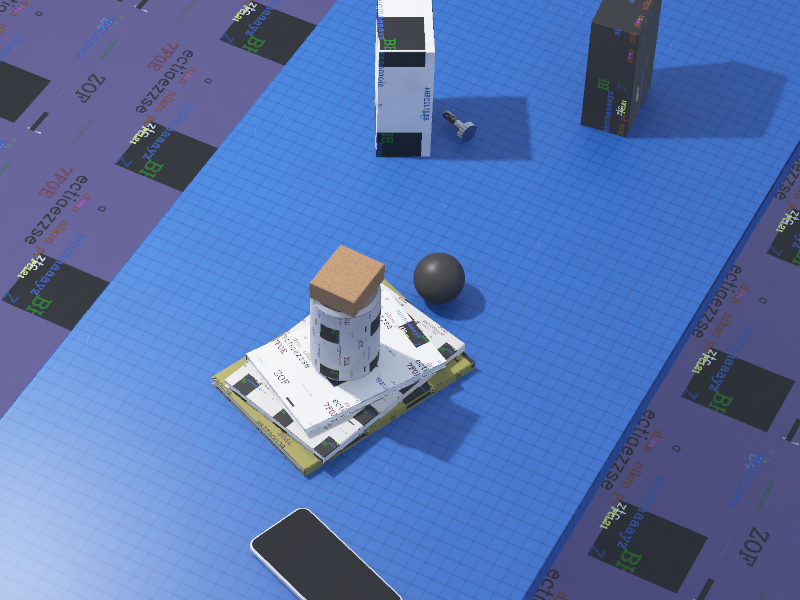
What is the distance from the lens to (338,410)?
2.834 metres

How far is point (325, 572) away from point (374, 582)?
51mm

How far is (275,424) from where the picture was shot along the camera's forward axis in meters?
2.846

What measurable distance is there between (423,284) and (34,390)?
0.435 meters

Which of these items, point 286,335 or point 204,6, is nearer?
point 286,335

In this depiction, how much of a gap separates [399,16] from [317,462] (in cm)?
54.1

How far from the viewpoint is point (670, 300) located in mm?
2991

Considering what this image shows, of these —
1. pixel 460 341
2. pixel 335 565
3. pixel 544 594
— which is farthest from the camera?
pixel 544 594

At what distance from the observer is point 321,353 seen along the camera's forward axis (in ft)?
9.301

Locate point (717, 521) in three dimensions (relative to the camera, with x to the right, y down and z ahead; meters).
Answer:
(0.445, 0.310, 3.790)

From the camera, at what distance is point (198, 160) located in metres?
4.224

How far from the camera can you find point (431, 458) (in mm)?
2837

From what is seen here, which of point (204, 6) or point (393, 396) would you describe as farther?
point (204, 6)

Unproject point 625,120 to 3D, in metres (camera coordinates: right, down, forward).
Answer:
(0.261, -0.208, 3.134)

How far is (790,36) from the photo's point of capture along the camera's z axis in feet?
10.745

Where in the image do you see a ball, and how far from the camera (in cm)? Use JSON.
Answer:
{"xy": [439, 278], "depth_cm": 293.7}

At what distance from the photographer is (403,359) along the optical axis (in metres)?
2.882

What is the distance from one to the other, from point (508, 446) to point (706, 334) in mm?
1219
